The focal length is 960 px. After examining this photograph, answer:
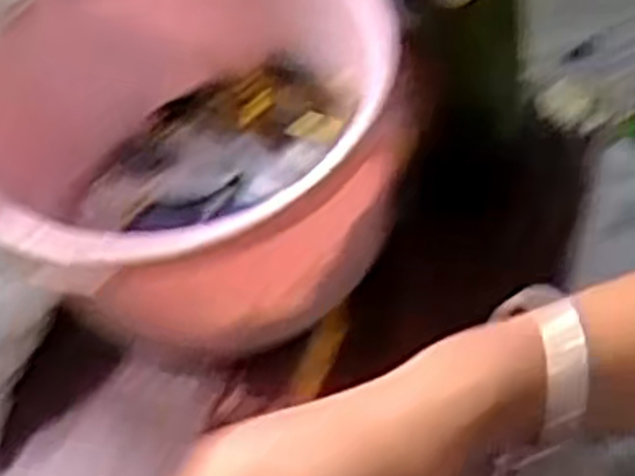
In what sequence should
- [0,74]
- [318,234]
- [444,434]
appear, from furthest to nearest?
[0,74] > [318,234] > [444,434]

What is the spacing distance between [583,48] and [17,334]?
0.780 metres

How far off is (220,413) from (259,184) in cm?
13.3

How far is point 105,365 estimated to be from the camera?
1.826 feet

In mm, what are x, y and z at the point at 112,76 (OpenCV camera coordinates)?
(-123, -98, 603)

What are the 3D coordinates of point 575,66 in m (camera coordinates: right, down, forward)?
(0.310, -0.208, 1.133)

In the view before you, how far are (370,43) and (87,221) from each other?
0.211 metres

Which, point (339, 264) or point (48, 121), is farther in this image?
point (48, 121)

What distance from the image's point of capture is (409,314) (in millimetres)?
700

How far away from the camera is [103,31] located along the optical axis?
22.83 inches

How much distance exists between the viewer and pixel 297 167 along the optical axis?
569 mm

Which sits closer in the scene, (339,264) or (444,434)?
(444,434)

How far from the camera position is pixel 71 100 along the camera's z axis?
0.608 metres

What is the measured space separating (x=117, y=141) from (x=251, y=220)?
0.727 ft

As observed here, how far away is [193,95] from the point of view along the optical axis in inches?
23.99

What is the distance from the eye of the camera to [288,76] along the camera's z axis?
1.901 feet

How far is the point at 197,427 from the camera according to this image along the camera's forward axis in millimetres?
543

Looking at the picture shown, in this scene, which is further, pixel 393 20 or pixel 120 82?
pixel 120 82

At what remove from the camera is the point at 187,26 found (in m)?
0.584

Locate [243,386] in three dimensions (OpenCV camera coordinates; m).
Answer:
(-0.040, 0.081, 0.539)

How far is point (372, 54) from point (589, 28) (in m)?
0.633

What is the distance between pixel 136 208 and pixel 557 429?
0.995 feet

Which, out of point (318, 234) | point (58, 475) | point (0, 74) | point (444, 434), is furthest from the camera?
point (0, 74)
